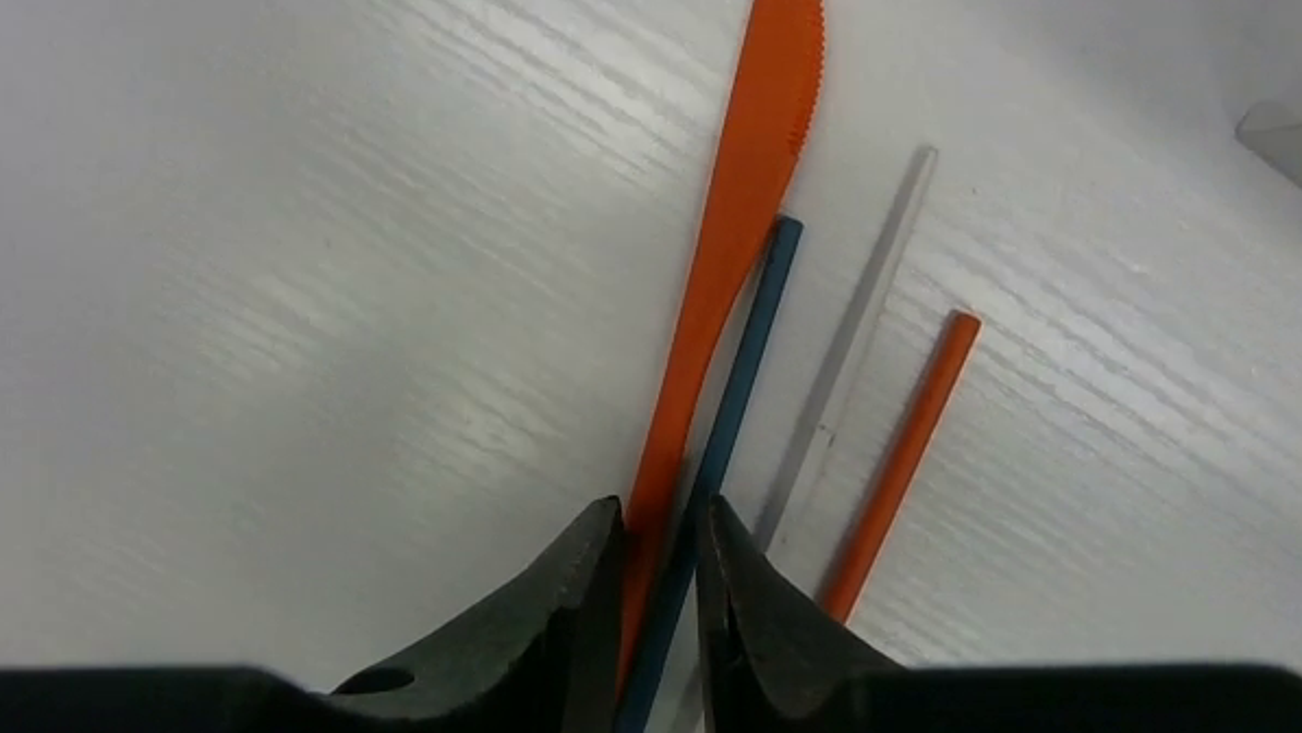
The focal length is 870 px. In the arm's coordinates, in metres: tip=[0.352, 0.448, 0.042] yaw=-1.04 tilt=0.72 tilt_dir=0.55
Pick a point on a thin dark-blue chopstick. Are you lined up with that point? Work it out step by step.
Thin dark-blue chopstick: at (733, 385)
Spot straight below the gripper: (660, 503)
Gap right in the image ~ 0.014 m
Gap up in the image ~ 0.021 m
Image right, in the arm's axes = (cos(yaw), sin(yaw)) = (cos(-1.04), sin(-1.04)) = (0.506, -0.862)
Image up, in the arm's axes = (-sin(yaw), cos(yaw)) = (0.862, 0.506)
Move = gap right * image right + gap up * image up = 0.014 * (0.506, -0.862) + 0.021 * (0.862, 0.506) = (0.025, -0.001) m
Goal = tip + move = (0.352, 0.448) + (0.025, -0.001) = (0.377, 0.447) m
Distance to move = sqrt(0.025**2 + (-0.001)**2) = 0.025 m
Lined up (within 0.02 m)? 0.025 >= 0.02, so no
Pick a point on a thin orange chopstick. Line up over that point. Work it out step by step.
Thin orange chopstick: at (908, 435)
Spot straight below the gripper: (660, 503)
Gap right in the image ~ 0.044 m
Gap up in the image ~ 0.011 m
Image right, in the arm's axes = (cos(yaw), sin(yaw)) = (cos(-1.04), sin(-1.04)) = (0.506, -0.862)
Image up, in the arm's axes = (-sin(yaw), cos(yaw)) = (0.862, 0.506)
Move = gap right * image right + gap up * image up = 0.044 * (0.506, -0.862) + 0.011 * (0.862, 0.506) = (0.032, -0.032) m
Goal = tip + move = (0.352, 0.448) + (0.032, -0.032) = (0.384, 0.416) m
Distance to move = sqrt(0.032**2 + (-0.032)**2) = 0.045 m
Lined up before the move (within 0.02 m)? 0.045 >= 0.02, so no
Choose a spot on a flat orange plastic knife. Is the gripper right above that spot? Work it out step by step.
Flat orange plastic knife: at (740, 199)
Spot straight below the gripper: (660, 503)
Gap right in the image ~ 0.014 m
Gap up in the image ~ 0.052 m
Image right, in the arm's axes = (cos(yaw), sin(yaw)) = (cos(-1.04), sin(-1.04)) = (0.506, -0.862)
Image up, in the arm's axes = (-sin(yaw), cos(yaw)) = (0.862, 0.506)
Move = gap right * image right + gap up * image up = 0.014 * (0.506, -0.862) + 0.052 * (0.862, 0.506) = (0.052, 0.014) m
Goal = tip + move = (0.352, 0.448) + (0.052, 0.014) = (0.404, 0.462) m
Distance to move = sqrt(0.052**2 + 0.014**2) = 0.054 m
Lined up (within 0.02 m)? 0.054 >= 0.02, so no
